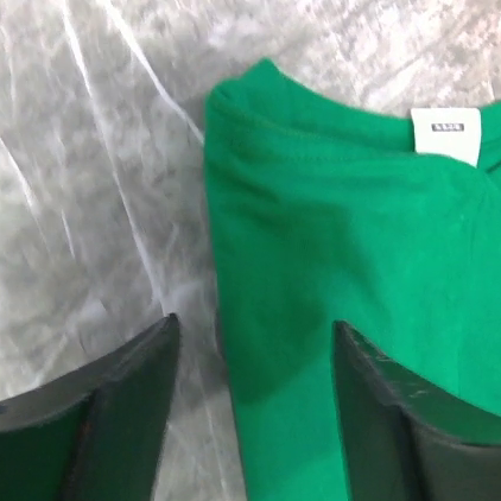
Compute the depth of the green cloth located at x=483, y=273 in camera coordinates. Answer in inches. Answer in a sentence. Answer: Along the camera's viewing axis, the green cloth located at x=483, y=273 is 8.2 inches out.
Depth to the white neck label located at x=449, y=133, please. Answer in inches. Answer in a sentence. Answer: The distance from the camera to the white neck label located at x=449, y=133 is 7.2 inches.
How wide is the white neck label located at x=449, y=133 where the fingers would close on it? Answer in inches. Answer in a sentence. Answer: Side to side, the width of the white neck label located at x=449, y=133 is about 0.7 inches.
